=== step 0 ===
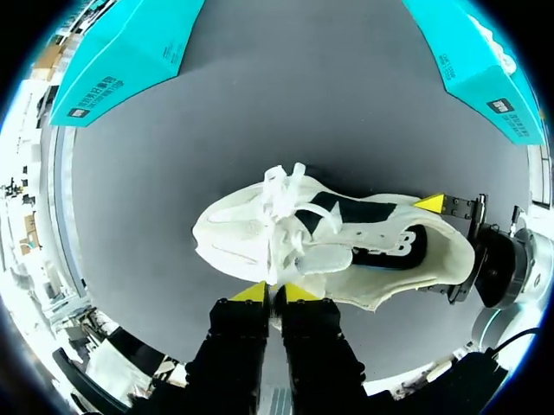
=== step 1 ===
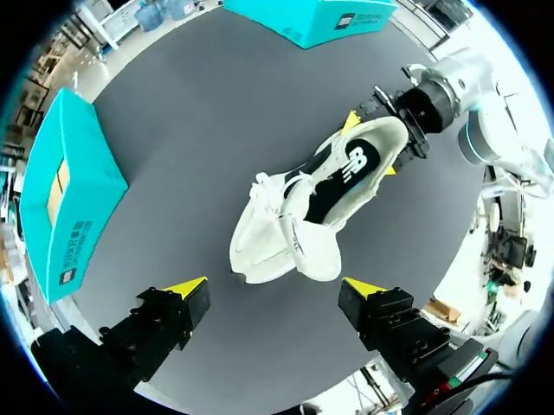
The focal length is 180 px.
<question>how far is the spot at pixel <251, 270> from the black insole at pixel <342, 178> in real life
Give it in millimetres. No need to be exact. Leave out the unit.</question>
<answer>173</answer>
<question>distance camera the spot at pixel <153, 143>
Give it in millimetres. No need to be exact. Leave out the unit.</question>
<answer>248</answer>
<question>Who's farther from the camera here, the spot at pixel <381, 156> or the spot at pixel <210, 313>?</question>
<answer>spot at pixel <210, 313></answer>
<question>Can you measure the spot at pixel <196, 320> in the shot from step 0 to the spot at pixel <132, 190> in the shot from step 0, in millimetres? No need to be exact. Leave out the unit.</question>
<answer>261</answer>
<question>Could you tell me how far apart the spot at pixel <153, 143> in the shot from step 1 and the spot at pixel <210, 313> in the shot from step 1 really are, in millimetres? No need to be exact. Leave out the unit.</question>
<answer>309</answer>
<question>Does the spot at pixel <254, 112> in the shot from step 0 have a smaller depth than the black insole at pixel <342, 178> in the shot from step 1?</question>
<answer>Yes</answer>
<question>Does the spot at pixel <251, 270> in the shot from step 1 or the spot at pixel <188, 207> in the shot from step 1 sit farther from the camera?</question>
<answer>spot at pixel <188, 207> in the shot from step 1</answer>
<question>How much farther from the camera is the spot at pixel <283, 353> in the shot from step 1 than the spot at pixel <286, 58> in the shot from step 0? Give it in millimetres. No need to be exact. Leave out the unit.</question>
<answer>107</answer>
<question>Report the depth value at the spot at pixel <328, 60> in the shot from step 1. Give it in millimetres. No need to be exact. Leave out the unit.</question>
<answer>268</answer>
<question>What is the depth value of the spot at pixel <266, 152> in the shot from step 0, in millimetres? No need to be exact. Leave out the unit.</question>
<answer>204</answer>
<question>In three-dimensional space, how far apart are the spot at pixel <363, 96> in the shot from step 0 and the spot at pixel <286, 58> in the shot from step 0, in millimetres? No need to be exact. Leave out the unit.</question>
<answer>110</answer>
